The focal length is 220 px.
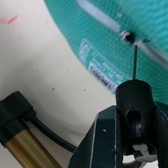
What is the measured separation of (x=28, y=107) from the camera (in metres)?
0.237

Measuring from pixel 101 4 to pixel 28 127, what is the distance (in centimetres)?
15.5

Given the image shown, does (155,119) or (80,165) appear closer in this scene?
(80,165)

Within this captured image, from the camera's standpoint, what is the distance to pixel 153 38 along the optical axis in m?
0.076

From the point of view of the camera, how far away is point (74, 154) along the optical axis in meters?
0.069

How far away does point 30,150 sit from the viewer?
0.721 feet

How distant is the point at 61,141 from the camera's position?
0.740 ft

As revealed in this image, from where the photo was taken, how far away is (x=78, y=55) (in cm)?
15.7

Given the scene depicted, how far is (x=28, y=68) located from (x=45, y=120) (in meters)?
0.061

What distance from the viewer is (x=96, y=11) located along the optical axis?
13.0 centimetres

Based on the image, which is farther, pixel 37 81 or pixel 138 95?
pixel 37 81

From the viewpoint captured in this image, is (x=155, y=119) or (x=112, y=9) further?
(x=112, y=9)

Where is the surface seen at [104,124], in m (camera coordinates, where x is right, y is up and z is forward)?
(0.008, -0.014, 0.077)

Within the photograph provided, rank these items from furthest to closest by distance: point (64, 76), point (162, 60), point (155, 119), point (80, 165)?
point (64, 76) > point (162, 60) > point (155, 119) > point (80, 165)

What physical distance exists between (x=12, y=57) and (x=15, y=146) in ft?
0.326

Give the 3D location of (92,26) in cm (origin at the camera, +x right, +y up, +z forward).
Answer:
(0.6, 3.5, 13.5)

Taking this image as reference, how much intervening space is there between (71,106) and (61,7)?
0.368 ft

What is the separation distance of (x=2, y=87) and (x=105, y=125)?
209mm

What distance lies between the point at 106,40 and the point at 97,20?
0.013m

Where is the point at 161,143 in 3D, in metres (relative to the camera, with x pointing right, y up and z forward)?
(0.029, -0.022, 0.077)

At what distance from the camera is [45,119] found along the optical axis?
243 mm

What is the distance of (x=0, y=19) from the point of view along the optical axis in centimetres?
26.3

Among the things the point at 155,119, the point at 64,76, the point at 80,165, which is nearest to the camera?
the point at 80,165
